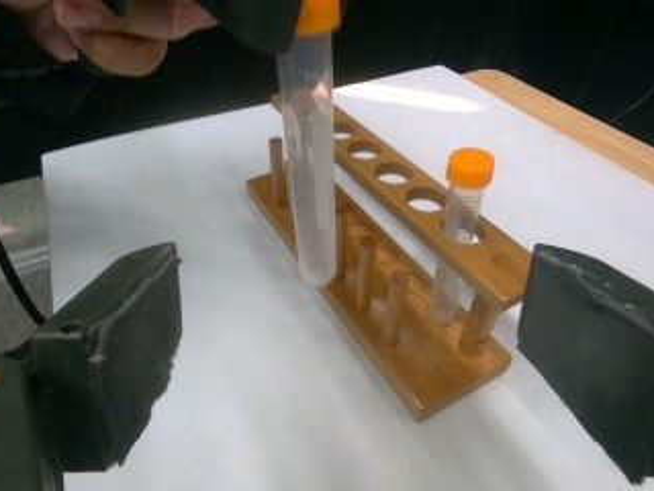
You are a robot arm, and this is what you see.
Q1. Between the wooden rack at x=405, y=338 and the spot at x=31, y=395, which is at greater depth?
A1. The wooden rack at x=405, y=338

Q2. Between the spot at x=638, y=211 and the spot at x=479, y=236, which is at greater depth?
A2. The spot at x=638, y=211

Q3. Between the spot at x=219, y=46 and the spot at x=569, y=58, which is at greater depth?
A3. The spot at x=569, y=58

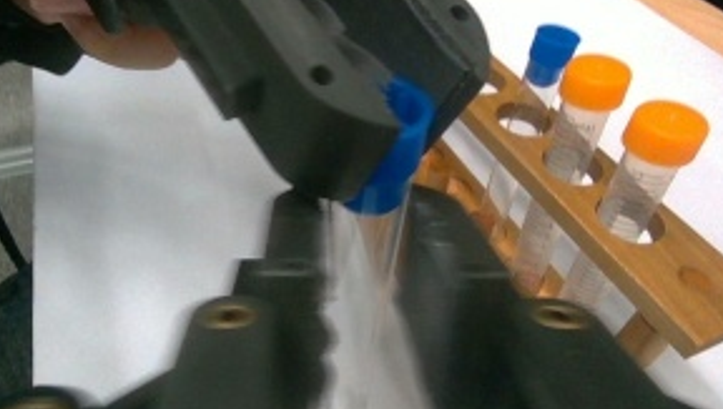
Q4. Between the spot at x=149, y=189 and the spot at x=666, y=159, which is at greater depth?
A4. The spot at x=149, y=189

Q5. Between the spot at x=187, y=287 and the wooden rack at x=656, y=267, which is at greater depth?
A5. The spot at x=187, y=287

Q6. Between the spot at x=621, y=254 and the spot at x=611, y=299, which is at greater depth?
A6. The spot at x=611, y=299

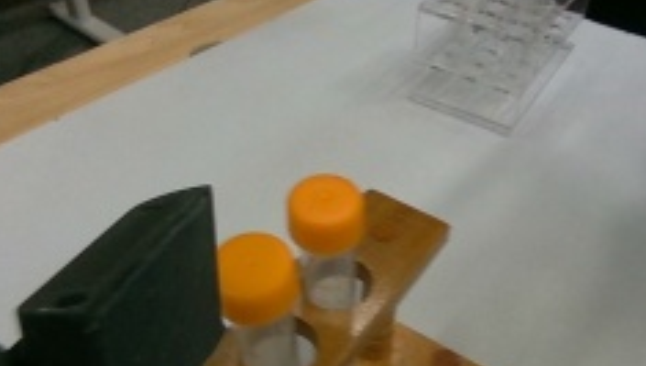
Q7. Between the spot at x=496, y=276 and the spot at x=67, y=196, which is at greater depth?
A7. The spot at x=67, y=196

Q8. Between the spot at x=512, y=287 and the spot at x=512, y=155, which is at greater depth?
A8. The spot at x=512, y=155

Q9. Between the spot at x=333, y=53 and the spot at x=479, y=282, which is at greater depth?
A9. The spot at x=333, y=53

